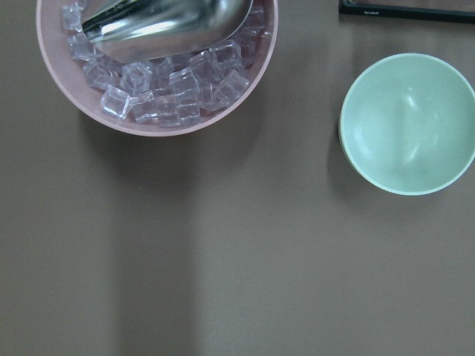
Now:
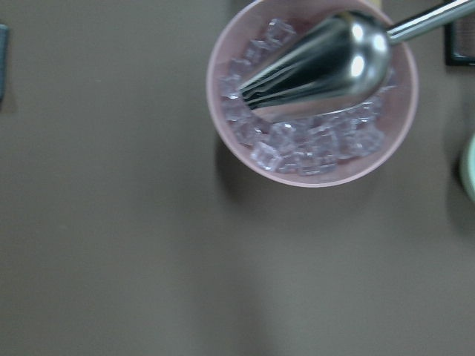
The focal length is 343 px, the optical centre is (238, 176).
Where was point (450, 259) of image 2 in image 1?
[328, 224]
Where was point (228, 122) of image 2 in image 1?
[78, 61]
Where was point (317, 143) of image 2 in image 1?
[177, 89]
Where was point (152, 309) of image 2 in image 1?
[6, 272]
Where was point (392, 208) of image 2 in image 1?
[271, 168]
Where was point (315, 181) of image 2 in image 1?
[164, 130]
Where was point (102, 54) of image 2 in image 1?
out of view
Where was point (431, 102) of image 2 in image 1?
[320, 54]
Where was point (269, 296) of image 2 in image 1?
[135, 259]
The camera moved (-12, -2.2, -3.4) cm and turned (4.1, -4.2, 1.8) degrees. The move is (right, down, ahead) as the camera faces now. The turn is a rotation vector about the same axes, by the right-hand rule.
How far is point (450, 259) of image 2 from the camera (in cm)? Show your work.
Same point in image 1: (328, 224)
Lens distortion: small
With the camera's turn undone = (328, 224) rotated by (-4.1, 4.2, -1.8) degrees = (359, 247)
Disparity in x = 359 − 450 = -91 px
Pixels from centre = 359 − 238 = 121 px
Depth = (focal length × move right − pixels from centre × move ahead) / disparity = (343 × (-12) − 121 × (-3.4)) / (-91) = (-4116 − (-411.4)) / (-91) = -3704.6 / (-91) = 40.7 cm
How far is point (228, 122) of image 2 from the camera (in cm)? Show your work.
Same point in image 1: (78, 61)
Lens distortion: small
With the camera's turn undone = (78, 61) rotated by (-4.1, 4.2, -1.8) degrees = (108, 95)
Disparity in x = 108 − 228 = -120 px
Pixels from centre = 108 − 238 = -130 px
Depth = (focal length × move right − pixels from centre × move ahead) / disparity = (343 × (-12) − (-130) × (-3.4)) / (-120) = (-4116 − 442) / (-120) = -4558 / (-120) = 38.0 cm
